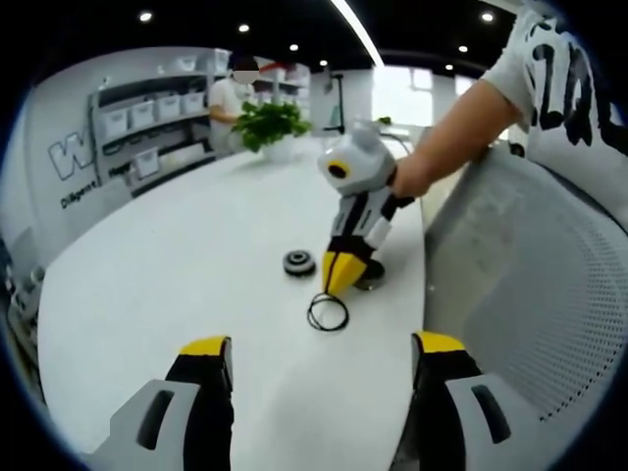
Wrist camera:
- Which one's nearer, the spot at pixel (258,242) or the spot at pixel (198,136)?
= spot at pixel (258,242)
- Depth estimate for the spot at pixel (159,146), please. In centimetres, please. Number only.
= 185.7
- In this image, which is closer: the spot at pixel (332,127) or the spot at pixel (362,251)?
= spot at pixel (362,251)
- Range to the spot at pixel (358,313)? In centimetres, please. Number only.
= 21.4
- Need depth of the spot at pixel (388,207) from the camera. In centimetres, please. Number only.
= 21.0
